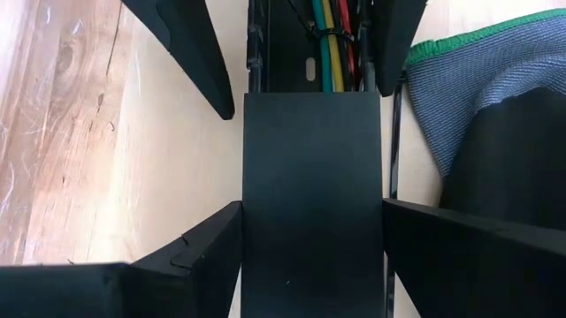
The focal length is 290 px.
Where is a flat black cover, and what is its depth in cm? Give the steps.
Pixel: (311, 194)
Edges: (242, 198), (381, 198)
Size in pixels = 381 - 242 = 139 px
Actual size ≈ 4.9 cm
Depth = focal length · actual size / size in pixels = 290 · 4.9 / 139 = 10.2 cm
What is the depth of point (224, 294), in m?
0.078
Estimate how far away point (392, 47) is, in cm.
10.0
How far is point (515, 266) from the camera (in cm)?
5.1
